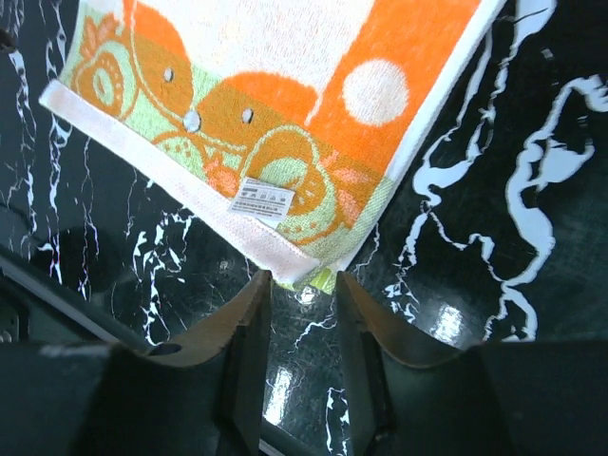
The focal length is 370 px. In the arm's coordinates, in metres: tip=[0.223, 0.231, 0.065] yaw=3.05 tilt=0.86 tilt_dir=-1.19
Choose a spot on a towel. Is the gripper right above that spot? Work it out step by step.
Towel: pixel (313, 99)
Where the gripper would land: (346, 259)
Offset right in the picture ≈ -0.016 m
Offset up in the picture ≈ 0.080 m
Picture right, in the arm's axes = (cos(yaw), sin(yaw)) = (cos(3.05), sin(3.05)) = (-0.996, 0.091)
Picture up, in the arm's axes = (-sin(yaw), cos(yaw)) = (-0.091, -0.996)
Move = offset right · picture right + offset up · picture up = -0.016 · (-0.996, 0.091) + 0.080 · (-0.091, -0.996) = (0.009, -0.081) m
Goal = tip + move = (0.223, 0.231) + (0.009, -0.081) = (0.232, 0.150) m
Length of the move = √(0.009² + (-0.081)²) = 0.081 m
Lined up (within 0.02 m)? 0.081 ≥ 0.02, so no
